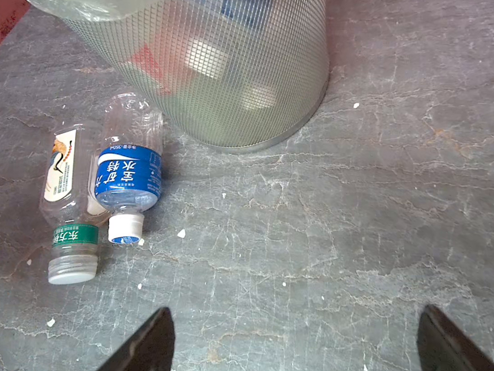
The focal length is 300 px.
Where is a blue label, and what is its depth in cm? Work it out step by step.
Pixel: (130, 164)
Edges: (128, 188), (129, 144)
Size in the image = sqrt((129 - 128)^2 + (188 - 144)^2) = 44 px
True size ≈ 4.5 cm
Depth = focal length * true size / size in the image = 300 * 4.5 / 44 = 30.7 cm
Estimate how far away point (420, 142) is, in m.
0.328
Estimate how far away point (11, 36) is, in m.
0.559
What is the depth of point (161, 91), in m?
0.256
